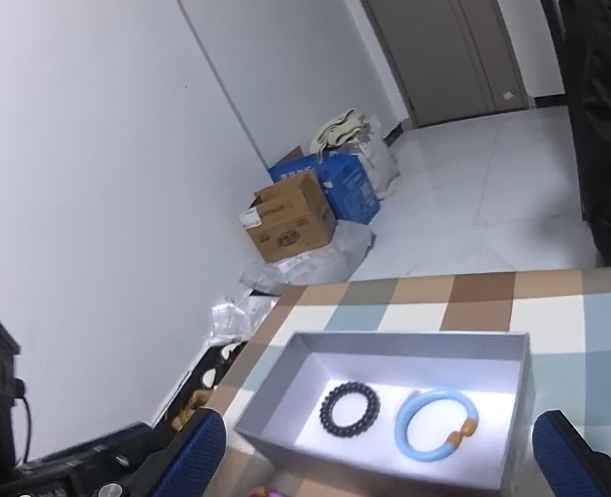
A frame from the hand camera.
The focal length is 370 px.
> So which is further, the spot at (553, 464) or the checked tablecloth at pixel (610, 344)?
The checked tablecloth at pixel (610, 344).
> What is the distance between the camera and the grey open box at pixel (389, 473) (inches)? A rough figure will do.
About 6 in.
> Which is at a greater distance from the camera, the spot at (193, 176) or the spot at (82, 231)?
The spot at (193, 176).
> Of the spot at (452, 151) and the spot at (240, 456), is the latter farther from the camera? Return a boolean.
False
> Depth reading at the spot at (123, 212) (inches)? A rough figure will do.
About 40 in.
